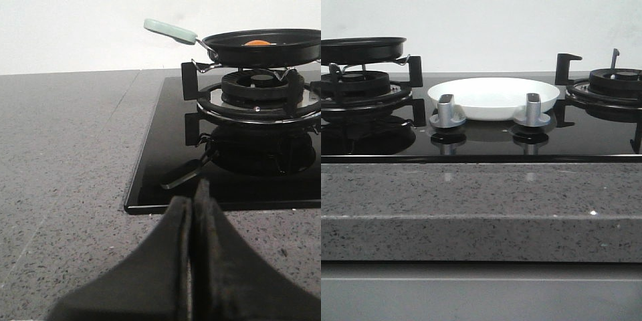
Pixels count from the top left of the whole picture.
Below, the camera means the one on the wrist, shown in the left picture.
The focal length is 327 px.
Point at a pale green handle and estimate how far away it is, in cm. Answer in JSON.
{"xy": [170, 31], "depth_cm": 37.6}
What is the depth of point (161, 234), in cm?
8.9
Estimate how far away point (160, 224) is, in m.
0.098
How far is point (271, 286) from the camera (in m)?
0.065
